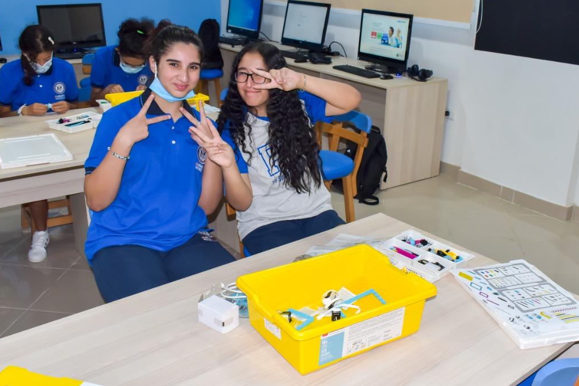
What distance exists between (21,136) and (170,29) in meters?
1.19

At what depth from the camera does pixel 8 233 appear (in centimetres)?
356

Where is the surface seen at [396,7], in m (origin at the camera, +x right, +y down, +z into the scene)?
(0.88, -1.51, 4.58)

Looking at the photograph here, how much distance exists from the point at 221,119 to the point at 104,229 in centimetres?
61

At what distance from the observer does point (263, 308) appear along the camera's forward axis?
1316mm

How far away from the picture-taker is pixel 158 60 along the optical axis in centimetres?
202

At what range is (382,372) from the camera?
1.28m

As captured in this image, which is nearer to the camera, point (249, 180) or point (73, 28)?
point (249, 180)

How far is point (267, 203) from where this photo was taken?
2268 millimetres

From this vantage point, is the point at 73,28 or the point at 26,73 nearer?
the point at 26,73

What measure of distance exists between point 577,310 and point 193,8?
6.07 meters

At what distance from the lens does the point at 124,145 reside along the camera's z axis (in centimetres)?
188

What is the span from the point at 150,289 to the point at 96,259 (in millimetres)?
445

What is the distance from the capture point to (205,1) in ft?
22.2

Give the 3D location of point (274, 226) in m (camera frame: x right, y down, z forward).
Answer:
(-0.06, 0.13, 2.23)

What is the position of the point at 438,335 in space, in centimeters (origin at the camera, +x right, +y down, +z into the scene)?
(37, 36, 141)

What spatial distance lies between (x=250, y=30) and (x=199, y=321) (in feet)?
16.4

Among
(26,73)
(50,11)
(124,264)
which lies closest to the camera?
(124,264)

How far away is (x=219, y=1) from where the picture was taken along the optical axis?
271 inches

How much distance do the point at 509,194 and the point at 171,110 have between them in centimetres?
287

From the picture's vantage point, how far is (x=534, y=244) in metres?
3.43

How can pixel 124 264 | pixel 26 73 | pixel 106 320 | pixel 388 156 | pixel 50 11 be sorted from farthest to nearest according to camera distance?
1. pixel 50 11
2. pixel 388 156
3. pixel 26 73
4. pixel 124 264
5. pixel 106 320

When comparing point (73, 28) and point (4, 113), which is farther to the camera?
point (73, 28)
